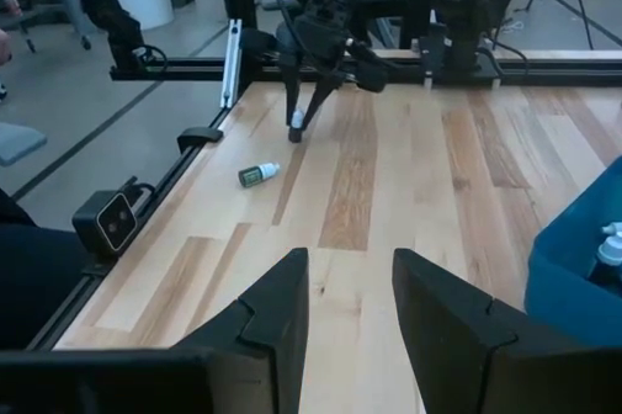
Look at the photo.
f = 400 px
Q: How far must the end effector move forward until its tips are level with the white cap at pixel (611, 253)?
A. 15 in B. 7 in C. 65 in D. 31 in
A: B. 7 in
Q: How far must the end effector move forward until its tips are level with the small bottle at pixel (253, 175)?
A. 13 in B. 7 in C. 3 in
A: A. 13 in
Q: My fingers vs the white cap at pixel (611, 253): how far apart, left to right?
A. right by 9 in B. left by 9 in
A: A. right by 9 in
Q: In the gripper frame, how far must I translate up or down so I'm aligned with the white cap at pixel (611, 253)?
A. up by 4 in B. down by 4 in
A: B. down by 4 in
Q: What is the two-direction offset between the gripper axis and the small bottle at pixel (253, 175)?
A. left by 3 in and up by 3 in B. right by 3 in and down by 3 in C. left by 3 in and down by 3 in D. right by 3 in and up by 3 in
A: C. left by 3 in and down by 3 in
